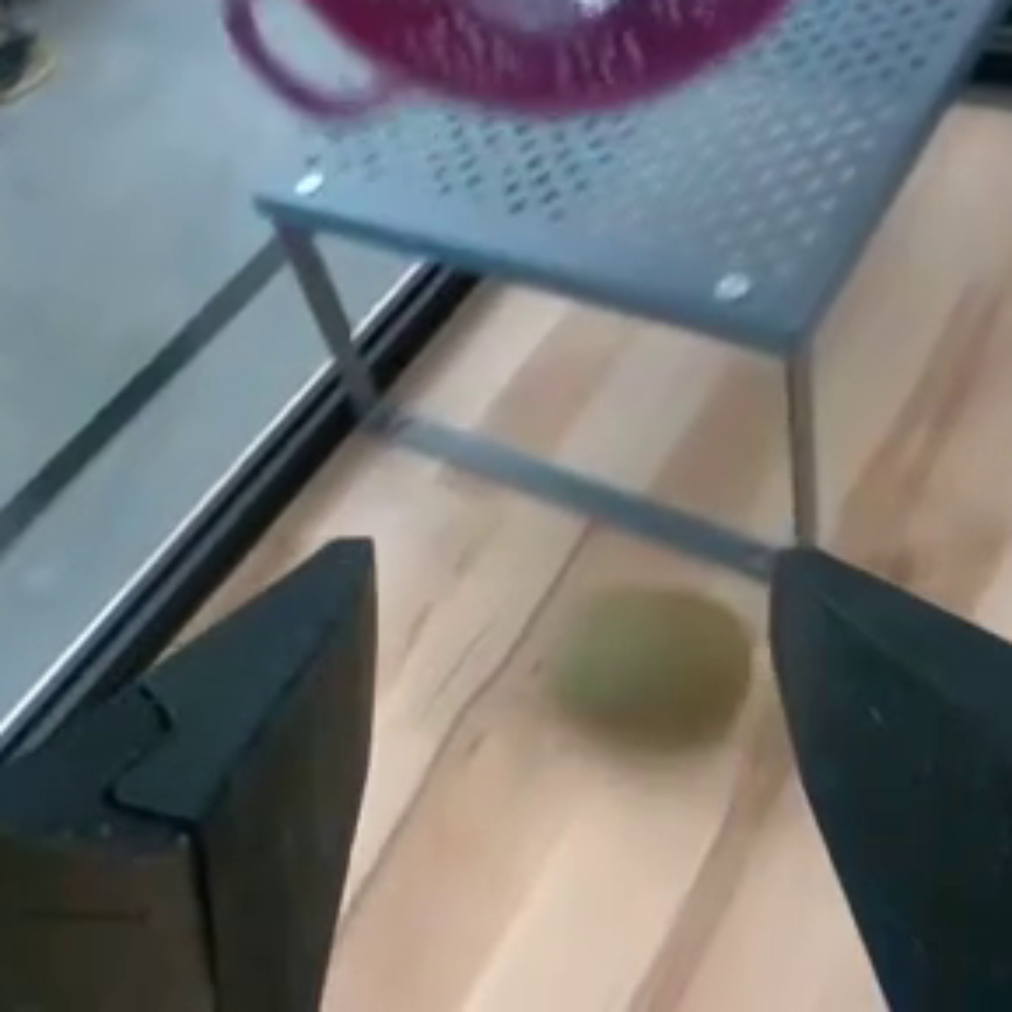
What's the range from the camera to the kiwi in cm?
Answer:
36.4
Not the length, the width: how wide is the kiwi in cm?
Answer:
6.5
